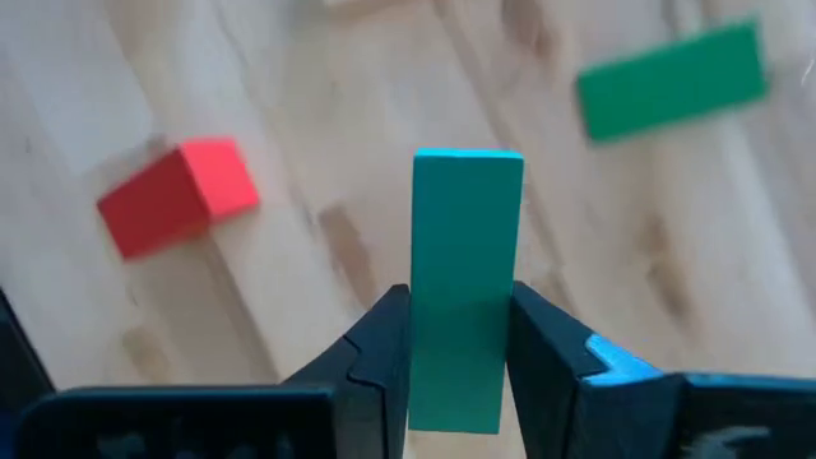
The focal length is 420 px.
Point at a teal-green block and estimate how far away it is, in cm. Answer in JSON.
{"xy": [466, 281], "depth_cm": 9.7}
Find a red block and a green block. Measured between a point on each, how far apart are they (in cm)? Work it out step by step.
Red block: pixel (180, 195), depth: about 15.5 cm
Green block: pixel (672, 79), depth: about 15.5 cm
Gap across the image: about 19.1 cm
Depth gap = 15.5 - 15.5 = 0.0 cm
Distance = sqrt(gap across the image^2 + depth gap^2) = sqrt(19.1^2 + 0.0^2) = 19.1 cm
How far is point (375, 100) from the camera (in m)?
0.17
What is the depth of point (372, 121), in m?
0.17
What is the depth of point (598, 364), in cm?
6.5
